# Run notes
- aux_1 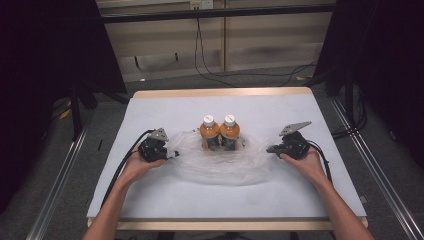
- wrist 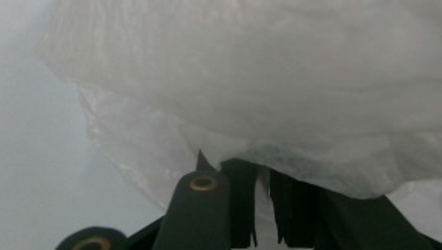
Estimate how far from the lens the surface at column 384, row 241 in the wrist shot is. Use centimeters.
5.7 centimetres.
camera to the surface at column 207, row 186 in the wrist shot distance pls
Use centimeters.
7.0 centimetres.
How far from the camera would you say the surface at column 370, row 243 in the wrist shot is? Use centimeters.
5.7 centimetres.
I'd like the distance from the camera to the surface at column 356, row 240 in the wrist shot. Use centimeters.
5.8 centimetres.
